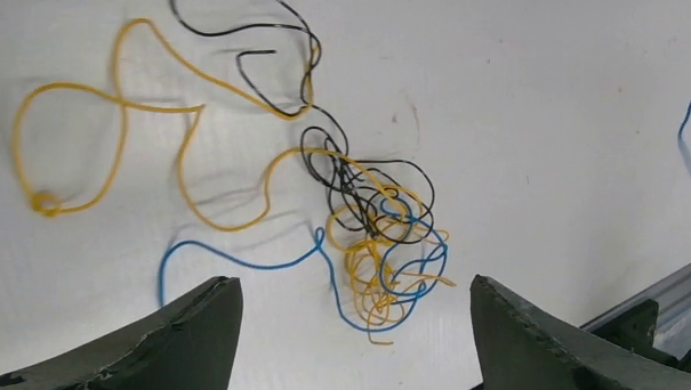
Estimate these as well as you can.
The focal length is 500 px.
- lens-to-pixel (676, 317) distance: 58.2 centimetres
- nearest pick (pixel (94, 308), pixel (673, 9)): Pixel (94, 308)
- true distance pixel (512, 184) to pixel (676, 317): 38.2 centimetres
- d(pixel (221, 237), pixel (361, 37)): 13.5 centimetres
- viewer distance to pixel (512, 184): 37.5 centimetres
- pixel (561, 284) z-depth: 43.8 centimetres
